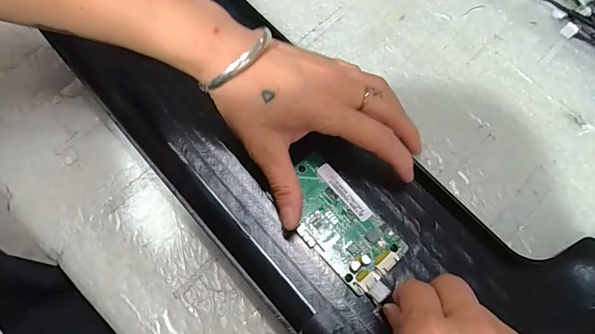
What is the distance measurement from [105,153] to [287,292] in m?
0.169

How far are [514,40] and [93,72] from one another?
34.3cm

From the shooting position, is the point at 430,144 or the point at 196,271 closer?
the point at 196,271

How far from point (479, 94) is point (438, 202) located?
0.342 feet

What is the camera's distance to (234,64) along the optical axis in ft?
0.776

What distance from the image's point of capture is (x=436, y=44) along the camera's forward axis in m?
0.339

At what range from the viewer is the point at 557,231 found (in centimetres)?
28.3

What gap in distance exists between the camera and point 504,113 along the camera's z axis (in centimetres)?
31.7

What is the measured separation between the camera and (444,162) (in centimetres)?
30.3

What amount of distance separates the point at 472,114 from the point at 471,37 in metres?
0.074

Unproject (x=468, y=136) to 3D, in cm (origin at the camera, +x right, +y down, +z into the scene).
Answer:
(13.1, -2.3, 31.0)

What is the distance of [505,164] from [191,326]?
25.1 centimetres

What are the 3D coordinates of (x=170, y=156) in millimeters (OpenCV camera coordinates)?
(-93, -8, 296)

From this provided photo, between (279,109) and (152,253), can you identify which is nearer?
(279,109)

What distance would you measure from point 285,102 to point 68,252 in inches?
7.11

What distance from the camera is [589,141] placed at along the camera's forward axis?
12.19 inches

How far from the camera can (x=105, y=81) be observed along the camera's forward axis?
303 millimetres

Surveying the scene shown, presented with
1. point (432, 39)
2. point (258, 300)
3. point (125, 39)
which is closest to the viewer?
point (125, 39)

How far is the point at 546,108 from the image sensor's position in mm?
318

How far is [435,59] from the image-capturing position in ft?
1.096

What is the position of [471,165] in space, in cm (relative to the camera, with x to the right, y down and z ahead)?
(13.0, -0.1, 30.2)

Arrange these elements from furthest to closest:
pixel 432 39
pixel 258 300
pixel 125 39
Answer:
pixel 432 39 → pixel 258 300 → pixel 125 39

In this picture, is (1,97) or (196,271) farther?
(1,97)
